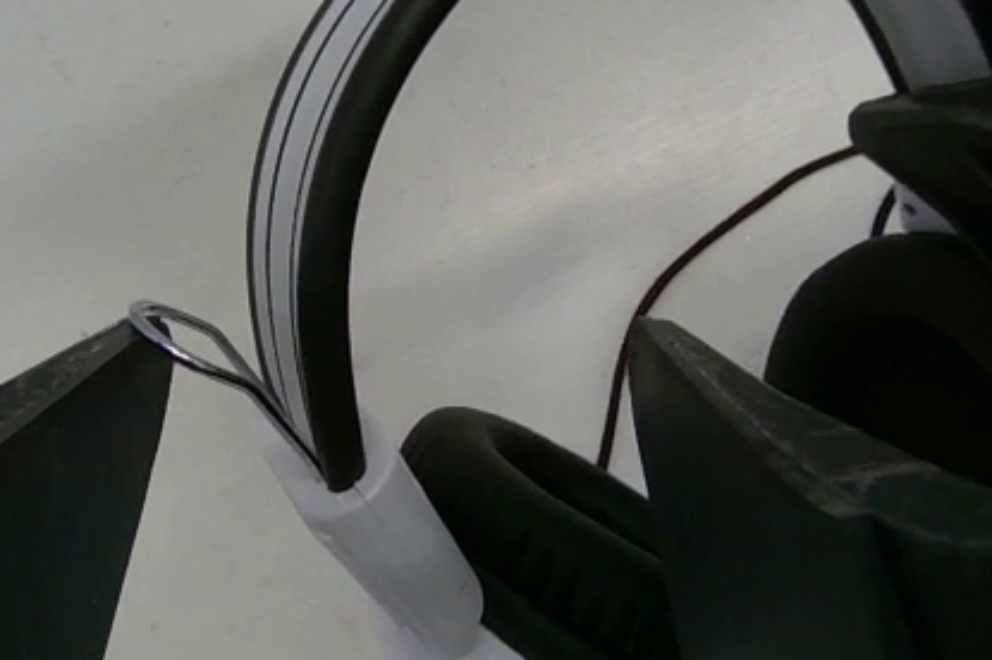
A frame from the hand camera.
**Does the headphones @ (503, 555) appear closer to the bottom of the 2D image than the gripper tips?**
Yes

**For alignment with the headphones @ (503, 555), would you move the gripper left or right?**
Right

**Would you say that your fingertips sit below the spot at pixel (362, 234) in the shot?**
Yes

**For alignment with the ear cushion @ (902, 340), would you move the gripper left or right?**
Right

